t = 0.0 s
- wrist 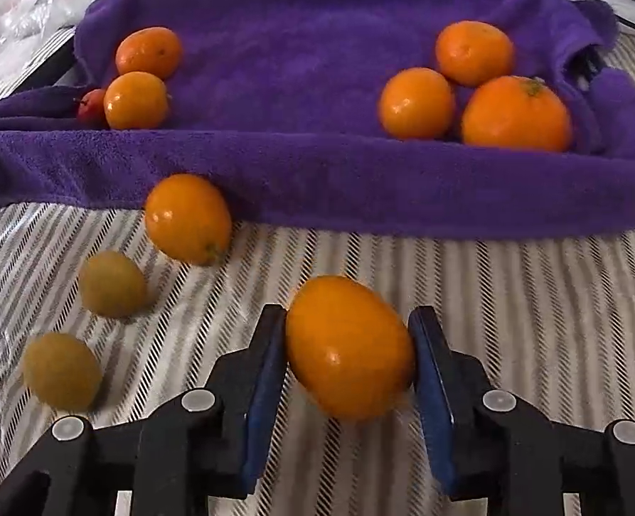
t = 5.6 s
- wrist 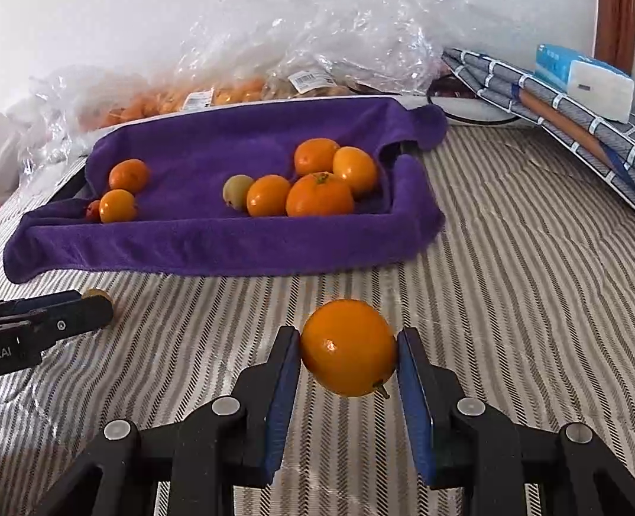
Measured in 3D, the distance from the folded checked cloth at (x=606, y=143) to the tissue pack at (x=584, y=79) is 0.118m.
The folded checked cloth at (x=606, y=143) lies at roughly 0.218m from the camera.
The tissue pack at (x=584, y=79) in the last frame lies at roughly 0.273m from the camera.
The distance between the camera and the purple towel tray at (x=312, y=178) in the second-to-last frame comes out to 0.147m.
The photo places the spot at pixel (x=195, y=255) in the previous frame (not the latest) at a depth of 0.151m.
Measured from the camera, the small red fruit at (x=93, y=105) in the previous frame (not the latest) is 0.202m away.
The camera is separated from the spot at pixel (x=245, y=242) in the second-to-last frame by 0.167m.
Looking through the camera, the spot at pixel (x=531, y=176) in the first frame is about 0.130m away.
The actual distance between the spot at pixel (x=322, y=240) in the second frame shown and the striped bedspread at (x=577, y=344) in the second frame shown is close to 0.156m.
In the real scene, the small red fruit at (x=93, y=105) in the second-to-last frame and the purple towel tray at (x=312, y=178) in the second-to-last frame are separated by 0.141m, point to point.
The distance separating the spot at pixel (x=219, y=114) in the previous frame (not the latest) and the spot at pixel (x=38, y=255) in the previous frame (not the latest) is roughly 0.114m.
